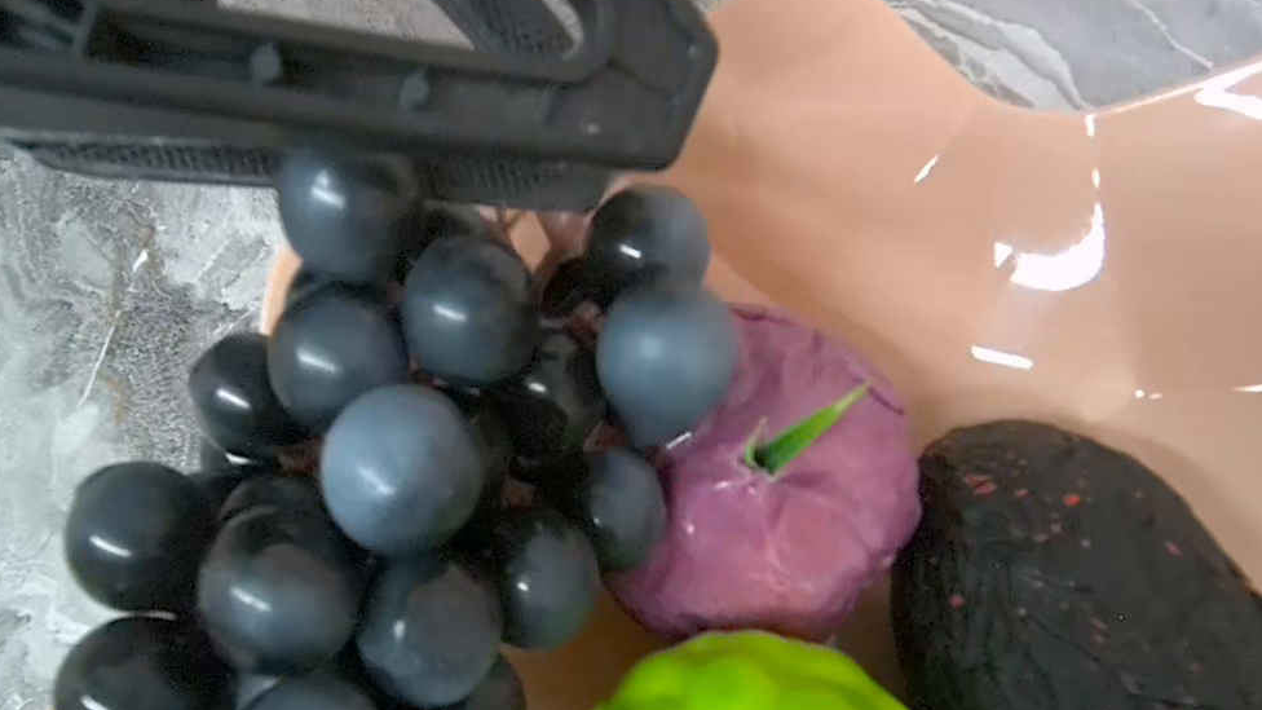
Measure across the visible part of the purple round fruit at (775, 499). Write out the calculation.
Real size ≈ 3.9 cm
Endpoints: (668, 447), (894, 557)
Apparent size = √((894 − 668)² + (557 − 447)²) = 251 px
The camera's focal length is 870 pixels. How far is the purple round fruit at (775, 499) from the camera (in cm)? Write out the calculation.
Depth = focal length × real size / apparent size = 870 × 3.9 / 251 = 13.5 cm
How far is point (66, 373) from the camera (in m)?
0.249
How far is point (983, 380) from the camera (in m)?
0.176
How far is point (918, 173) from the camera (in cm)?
16.9
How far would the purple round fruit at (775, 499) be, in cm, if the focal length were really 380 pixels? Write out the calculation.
Depth = focal length × real size / apparent size = 380 × 3.9 / 251 = 5.9 cm
